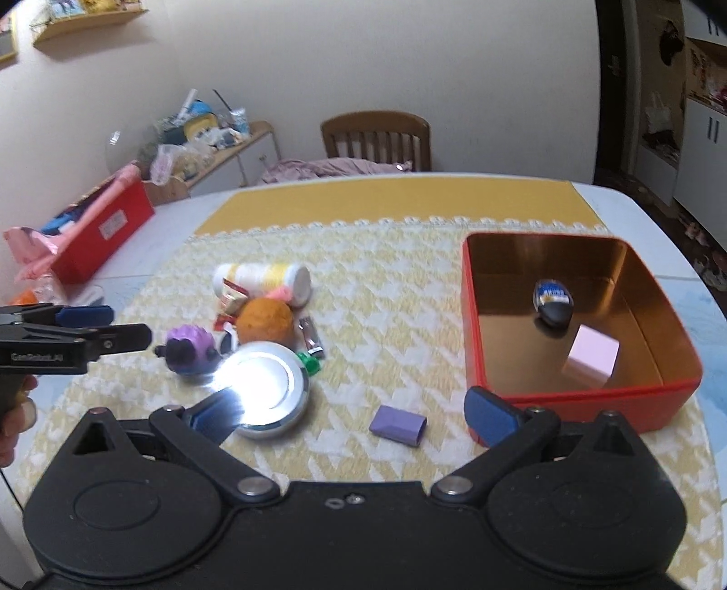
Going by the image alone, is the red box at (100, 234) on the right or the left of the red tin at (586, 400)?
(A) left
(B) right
A

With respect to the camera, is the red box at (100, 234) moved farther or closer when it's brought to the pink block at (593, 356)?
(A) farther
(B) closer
B

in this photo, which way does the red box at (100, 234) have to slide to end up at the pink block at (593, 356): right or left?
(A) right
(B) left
A

